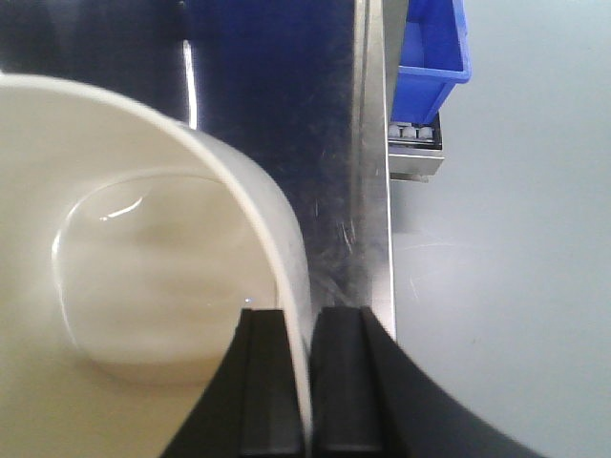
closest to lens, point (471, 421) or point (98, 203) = point (471, 421)
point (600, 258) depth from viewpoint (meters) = 1.087
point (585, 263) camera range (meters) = 1.082
